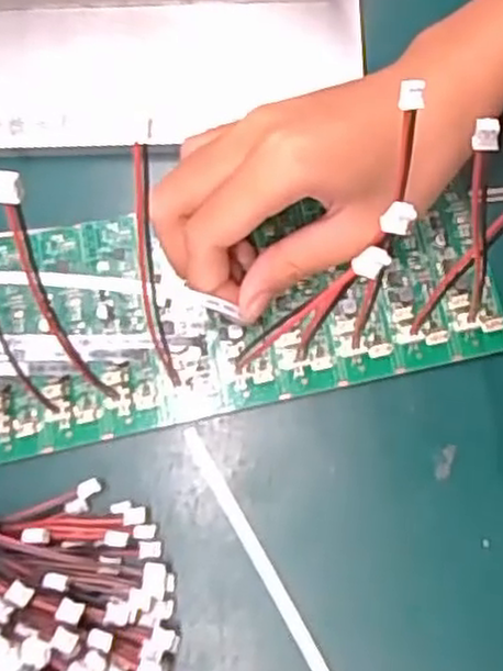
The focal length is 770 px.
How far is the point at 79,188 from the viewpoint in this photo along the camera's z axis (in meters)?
0.32

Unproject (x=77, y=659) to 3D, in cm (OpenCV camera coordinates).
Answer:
(-5.3, 9.7, 26.2)

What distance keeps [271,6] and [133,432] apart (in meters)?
0.18

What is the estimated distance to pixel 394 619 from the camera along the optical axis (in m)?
0.29

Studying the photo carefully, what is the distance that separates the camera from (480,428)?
29.2 centimetres

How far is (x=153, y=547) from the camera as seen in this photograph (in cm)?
29.1

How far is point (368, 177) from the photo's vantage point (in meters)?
0.25

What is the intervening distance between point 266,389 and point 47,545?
0.297ft

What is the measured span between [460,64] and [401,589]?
18.7cm

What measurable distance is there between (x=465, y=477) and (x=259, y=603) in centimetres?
8.5

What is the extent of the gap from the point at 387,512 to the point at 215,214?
12.5 centimetres

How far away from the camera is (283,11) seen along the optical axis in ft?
1.03

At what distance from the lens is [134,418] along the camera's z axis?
29.9cm

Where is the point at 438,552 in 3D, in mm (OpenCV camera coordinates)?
(67, 75, 288)

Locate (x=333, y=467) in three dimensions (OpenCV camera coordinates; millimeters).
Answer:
(31, 47, 296)

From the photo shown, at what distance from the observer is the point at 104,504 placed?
29.6 centimetres

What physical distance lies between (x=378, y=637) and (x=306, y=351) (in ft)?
0.33

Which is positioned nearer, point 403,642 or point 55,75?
point 403,642

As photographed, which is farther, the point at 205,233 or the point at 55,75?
the point at 55,75

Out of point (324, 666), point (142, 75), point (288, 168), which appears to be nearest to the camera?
point (288, 168)

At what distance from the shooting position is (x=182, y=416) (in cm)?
29.7

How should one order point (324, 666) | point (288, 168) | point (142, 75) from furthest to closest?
point (142, 75) > point (324, 666) > point (288, 168)

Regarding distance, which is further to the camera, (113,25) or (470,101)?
(113,25)
